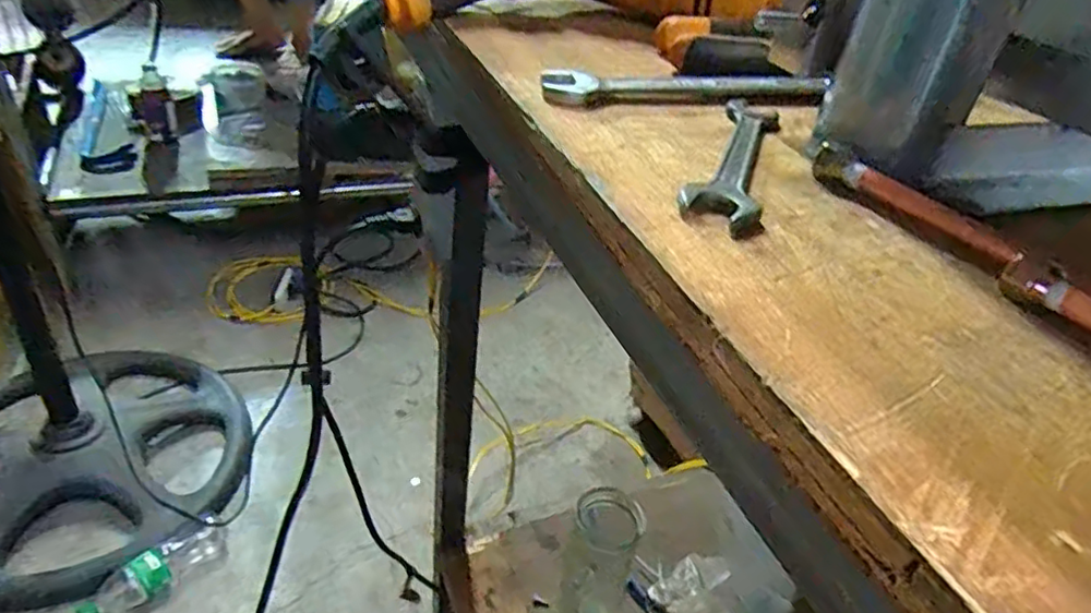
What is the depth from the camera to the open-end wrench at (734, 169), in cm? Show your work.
Edge pixels: (739, 100), (687, 216)
Physical size across the line of sight ≈ 5.1 cm
Apparent size = sqrt((739 - 687)^2 + (216 - 100)^2) = 127 px
Focal length ≈ 700 px
Depth = focal length * physical size / apparent size = 700 * 5.1 / 127 = 28.1 cm
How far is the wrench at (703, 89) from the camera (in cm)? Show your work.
Edge pixels: (539, 85), (829, 85)
Physical size across the line of sight ≈ 14.0 cm
Apparent size = 829 - 539 = 290 px
Depth = focal length * physical size / apparent size = 700 * 14.0 / 290 = 33.8 cm
